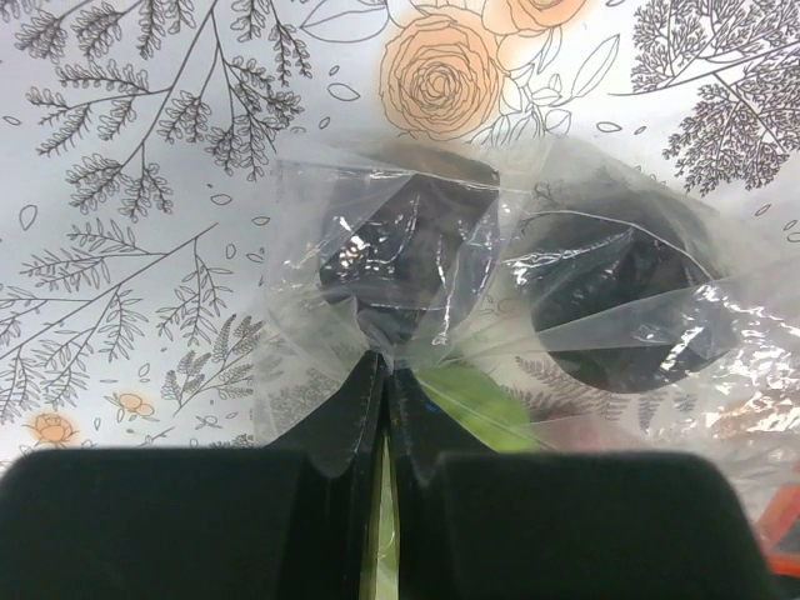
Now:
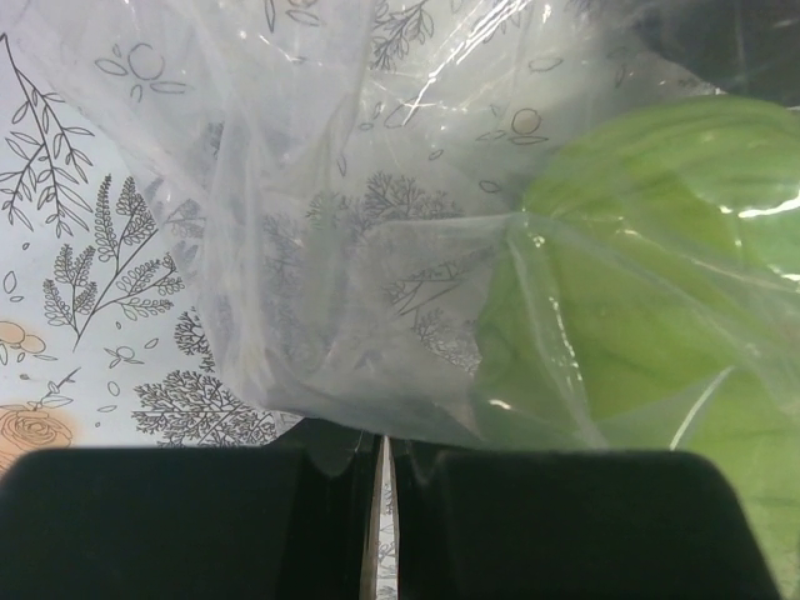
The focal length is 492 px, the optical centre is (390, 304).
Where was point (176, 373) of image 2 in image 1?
[244, 435]
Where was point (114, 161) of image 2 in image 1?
[242, 306]
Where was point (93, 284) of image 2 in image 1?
[202, 375]
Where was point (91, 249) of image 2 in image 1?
[209, 354]
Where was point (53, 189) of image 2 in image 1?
[195, 318]
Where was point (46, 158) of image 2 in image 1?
[197, 301]
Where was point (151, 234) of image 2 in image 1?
[253, 349]
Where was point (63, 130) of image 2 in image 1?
[213, 287]
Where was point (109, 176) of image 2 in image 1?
[235, 314]
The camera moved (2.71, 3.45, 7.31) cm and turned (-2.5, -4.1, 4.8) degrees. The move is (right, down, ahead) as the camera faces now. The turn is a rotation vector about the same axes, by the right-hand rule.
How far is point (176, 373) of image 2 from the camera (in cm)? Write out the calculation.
In image 1: (244, 435)
Lens distortion: small
Without the rotation = (244, 435) rotated by (2.5, 4.1, -4.8) degrees = (293, 420)
Parallax in x = 293 - 176 = 117 px
Pixels from centre = 293 - 390 = -97 px
Depth = (focal length × move right - pixels from centre × move ahead) / parallax = (492 × 2.71 - (-97) × 7.31) / 117 = (1333.32 - (-709.07)) / 117 = 2042.39 / 117 = 17.5 cm
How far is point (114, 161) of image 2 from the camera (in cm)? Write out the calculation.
In image 1: (242, 306)
Lens distortion: small
Without the rotation = (242, 306) rotated by (2.5, 4.1, -4.8) degrees = (279, 295)
Parallax in x = 279 - 114 = 165 px
Pixels from centre = 279 - 390 = -111 px
Depth = (focal length × move right - pixels from centre × move ahead) / parallax = (492 × 2.71 - (-111) × 7.31) / 165 = (1333.32 - (-811.41)) / 165 = 2144.73 / 165 = 13.0 cm
